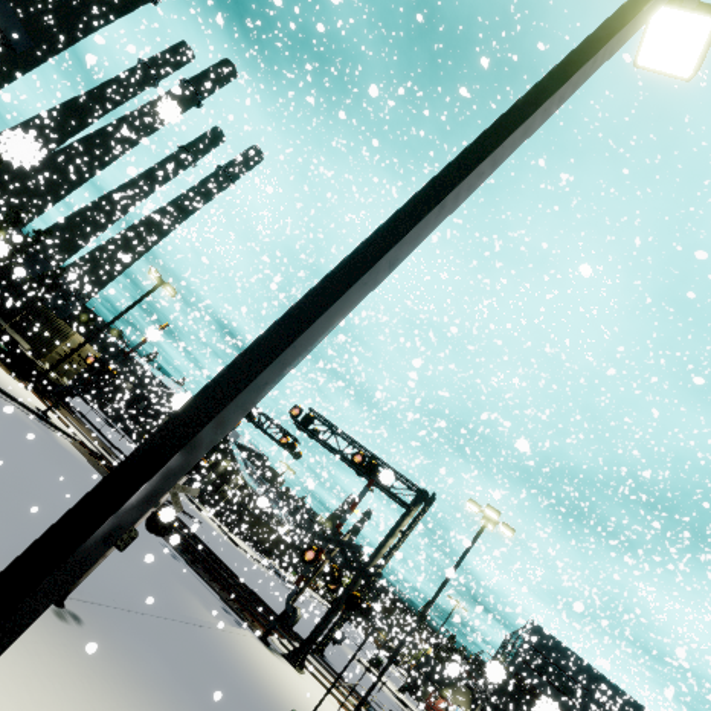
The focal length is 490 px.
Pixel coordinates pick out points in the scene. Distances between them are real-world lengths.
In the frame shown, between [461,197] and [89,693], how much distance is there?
8017mm

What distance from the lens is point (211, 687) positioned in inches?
408

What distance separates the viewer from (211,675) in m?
11.0

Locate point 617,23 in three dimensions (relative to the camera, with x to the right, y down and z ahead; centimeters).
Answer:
(206, -259, 383)

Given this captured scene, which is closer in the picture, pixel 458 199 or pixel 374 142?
pixel 458 199

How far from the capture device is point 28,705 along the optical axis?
5656 millimetres

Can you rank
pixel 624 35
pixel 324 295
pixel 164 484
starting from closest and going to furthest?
pixel 164 484 < pixel 324 295 < pixel 624 35

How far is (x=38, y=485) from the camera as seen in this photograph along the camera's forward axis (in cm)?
1507

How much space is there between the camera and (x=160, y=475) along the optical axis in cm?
221

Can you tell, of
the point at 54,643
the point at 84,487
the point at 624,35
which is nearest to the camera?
the point at 624,35

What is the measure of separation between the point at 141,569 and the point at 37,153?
1664cm

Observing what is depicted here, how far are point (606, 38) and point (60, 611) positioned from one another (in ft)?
34.7

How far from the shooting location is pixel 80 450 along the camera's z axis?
26.5 meters

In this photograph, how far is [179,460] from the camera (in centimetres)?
226

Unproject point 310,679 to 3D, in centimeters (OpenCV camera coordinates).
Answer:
(-174, 1300, 1904)

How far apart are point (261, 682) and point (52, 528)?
14293mm

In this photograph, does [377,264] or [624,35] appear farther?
[624,35]

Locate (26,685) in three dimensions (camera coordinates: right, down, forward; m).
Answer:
(-3.91, 3.97, 5.94)

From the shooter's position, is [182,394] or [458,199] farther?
[182,394]

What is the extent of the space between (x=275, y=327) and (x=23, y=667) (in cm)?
661

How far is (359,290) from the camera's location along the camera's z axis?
2.72 metres

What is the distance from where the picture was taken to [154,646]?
1001cm

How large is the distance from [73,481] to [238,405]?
20.2 metres
